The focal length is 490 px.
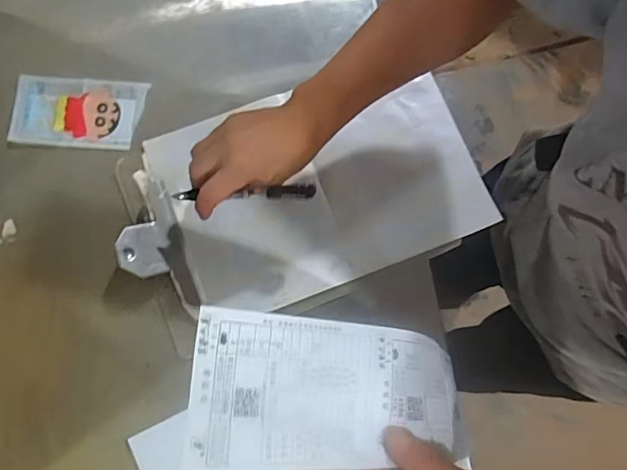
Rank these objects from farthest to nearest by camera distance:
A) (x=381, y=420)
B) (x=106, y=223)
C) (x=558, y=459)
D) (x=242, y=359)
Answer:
(x=558, y=459) → (x=106, y=223) → (x=381, y=420) → (x=242, y=359)

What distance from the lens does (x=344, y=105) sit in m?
0.430

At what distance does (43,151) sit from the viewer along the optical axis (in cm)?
53.4

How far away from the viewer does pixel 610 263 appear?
0.361 m

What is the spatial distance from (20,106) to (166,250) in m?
0.233

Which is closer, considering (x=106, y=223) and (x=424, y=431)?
(x=424, y=431)

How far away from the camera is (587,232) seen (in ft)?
1.248

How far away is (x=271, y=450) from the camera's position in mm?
295

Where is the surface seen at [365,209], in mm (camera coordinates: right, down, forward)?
(57, -27, 529)

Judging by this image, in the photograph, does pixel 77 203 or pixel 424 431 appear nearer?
pixel 424 431

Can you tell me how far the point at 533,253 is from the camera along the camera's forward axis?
0.532m

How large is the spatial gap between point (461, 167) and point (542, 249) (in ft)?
0.395

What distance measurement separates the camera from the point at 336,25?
0.648 meters

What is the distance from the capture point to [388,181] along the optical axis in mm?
533

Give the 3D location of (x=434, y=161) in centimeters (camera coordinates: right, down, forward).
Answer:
(13.2, -8.0, 53.1)

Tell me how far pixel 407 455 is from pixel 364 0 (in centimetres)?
54.3

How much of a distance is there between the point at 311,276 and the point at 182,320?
13.7cm

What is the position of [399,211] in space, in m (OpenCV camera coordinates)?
(0.093, -0.025, 0.527)

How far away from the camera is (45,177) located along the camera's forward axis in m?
0.528

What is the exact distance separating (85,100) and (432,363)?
456 millimetres

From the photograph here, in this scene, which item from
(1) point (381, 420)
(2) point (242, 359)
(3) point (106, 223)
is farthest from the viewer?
(3) point (106, 223)

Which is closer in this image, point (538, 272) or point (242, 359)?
point (242, 359)

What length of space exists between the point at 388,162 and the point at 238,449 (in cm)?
34.7
